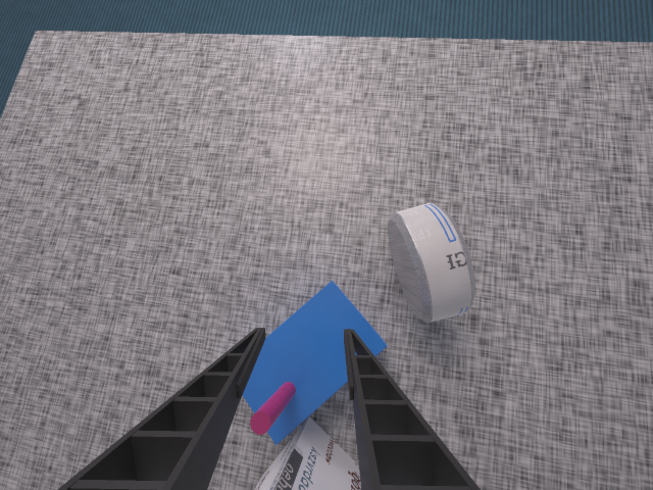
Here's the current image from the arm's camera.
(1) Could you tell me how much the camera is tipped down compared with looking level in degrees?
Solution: 77 degrees
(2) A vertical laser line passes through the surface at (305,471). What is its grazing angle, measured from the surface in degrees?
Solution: 0 degrees
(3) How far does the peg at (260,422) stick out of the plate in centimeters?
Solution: 6.0 centimeters
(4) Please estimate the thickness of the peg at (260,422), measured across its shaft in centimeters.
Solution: 1.1 centimeters
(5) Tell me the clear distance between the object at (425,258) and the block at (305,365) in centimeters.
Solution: 3.1 centimeters
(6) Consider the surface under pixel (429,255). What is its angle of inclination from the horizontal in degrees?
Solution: 0 degrees
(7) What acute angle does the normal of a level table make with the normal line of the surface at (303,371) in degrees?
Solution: 0 degrees
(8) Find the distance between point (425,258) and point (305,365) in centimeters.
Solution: 11.5 centimeters
